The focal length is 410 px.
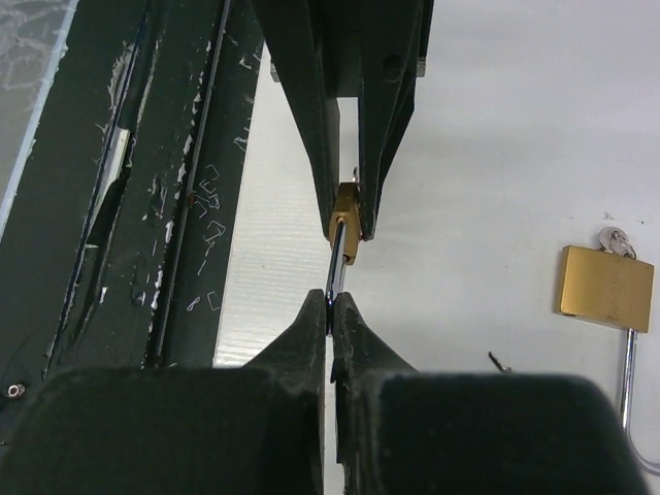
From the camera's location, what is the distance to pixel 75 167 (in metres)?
0.297

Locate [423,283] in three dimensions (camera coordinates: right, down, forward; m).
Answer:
(0.061, 0.021, 0.274)

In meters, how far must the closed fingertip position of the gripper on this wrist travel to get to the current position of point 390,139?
0.099

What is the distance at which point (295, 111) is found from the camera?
163mm

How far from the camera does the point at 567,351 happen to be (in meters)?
0.260

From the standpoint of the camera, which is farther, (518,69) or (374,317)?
(518,69)

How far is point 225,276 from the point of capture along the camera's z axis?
0.294 metres

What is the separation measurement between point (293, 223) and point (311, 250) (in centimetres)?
2.4

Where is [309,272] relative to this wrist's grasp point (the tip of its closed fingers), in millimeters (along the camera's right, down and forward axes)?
(-16, -4, 128)

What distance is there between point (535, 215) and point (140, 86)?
0.320 meters

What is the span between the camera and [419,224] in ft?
0.937

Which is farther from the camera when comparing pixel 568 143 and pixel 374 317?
pixel 568 143

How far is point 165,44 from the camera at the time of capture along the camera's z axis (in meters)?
0.332

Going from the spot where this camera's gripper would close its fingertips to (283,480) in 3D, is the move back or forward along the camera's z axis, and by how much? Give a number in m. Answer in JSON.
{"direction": "back", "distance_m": 0.103}

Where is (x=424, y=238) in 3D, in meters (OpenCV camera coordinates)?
(0.063, -0.009, 0.283)

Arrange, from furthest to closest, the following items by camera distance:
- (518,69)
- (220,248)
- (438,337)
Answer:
(518,69)
(220,248)
(438,337)

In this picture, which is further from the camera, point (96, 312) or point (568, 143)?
point (568, 143)

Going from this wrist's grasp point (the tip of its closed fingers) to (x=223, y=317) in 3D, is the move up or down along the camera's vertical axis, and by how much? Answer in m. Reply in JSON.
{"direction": "down", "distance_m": 0.025}

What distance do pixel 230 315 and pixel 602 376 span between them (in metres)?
0.244

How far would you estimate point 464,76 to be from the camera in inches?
12.58

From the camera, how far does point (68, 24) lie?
337mm

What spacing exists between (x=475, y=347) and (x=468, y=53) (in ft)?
0.766

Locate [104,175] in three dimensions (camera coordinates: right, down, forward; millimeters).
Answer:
(-171, -57, 298)

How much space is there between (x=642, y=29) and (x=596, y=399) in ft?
1.392

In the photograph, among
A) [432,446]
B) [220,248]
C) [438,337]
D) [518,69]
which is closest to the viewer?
[432,446]

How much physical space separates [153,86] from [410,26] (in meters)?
0.258

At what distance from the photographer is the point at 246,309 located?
0.890 ft
